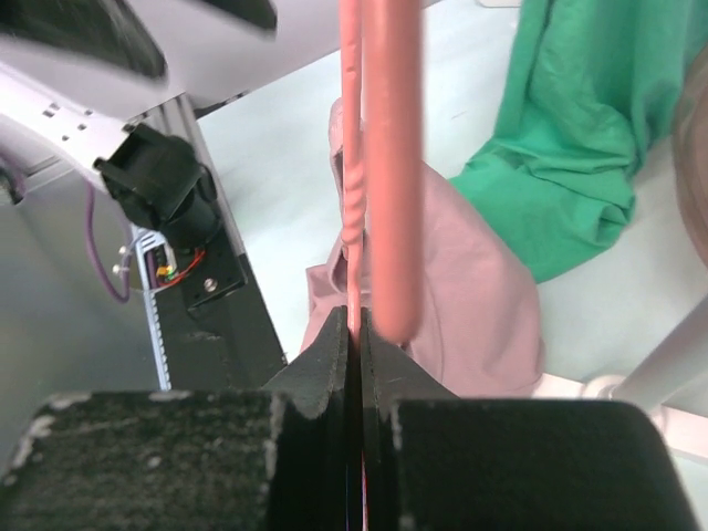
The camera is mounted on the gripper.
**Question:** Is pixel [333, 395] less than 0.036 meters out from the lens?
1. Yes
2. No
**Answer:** 2.

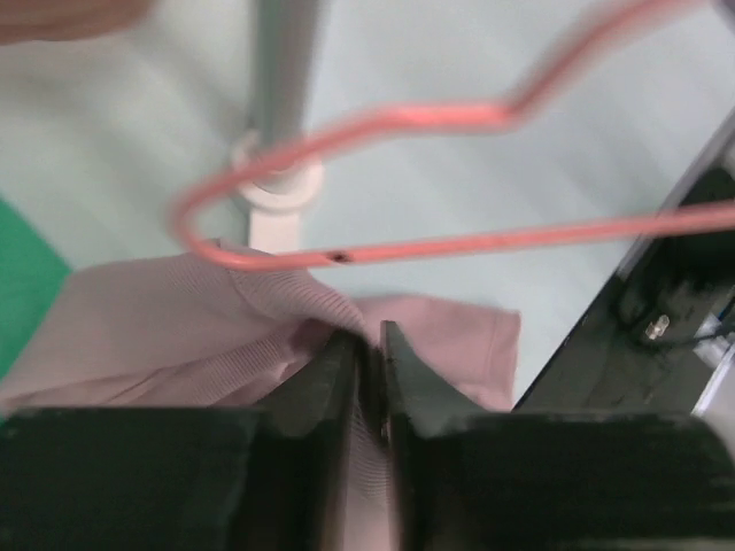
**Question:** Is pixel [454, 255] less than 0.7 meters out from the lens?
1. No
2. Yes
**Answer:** 2.

